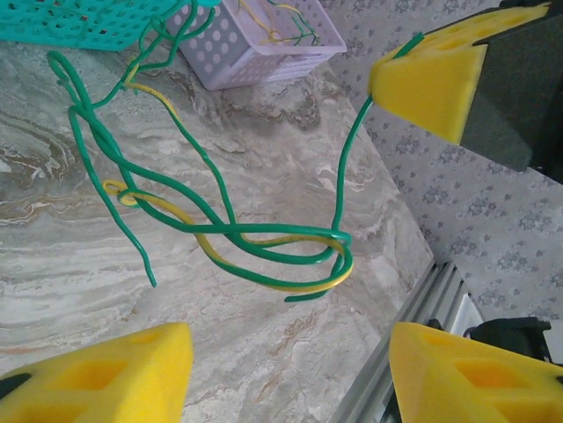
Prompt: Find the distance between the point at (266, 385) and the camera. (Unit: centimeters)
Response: 28.1 cm

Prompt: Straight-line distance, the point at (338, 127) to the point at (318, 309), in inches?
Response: 13.0 in

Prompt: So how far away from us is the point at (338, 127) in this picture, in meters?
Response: 0.577 m

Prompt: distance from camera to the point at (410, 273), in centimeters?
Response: 54.9 cm

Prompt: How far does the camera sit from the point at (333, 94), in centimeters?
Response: 62.2 cm

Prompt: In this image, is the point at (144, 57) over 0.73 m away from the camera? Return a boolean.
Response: false

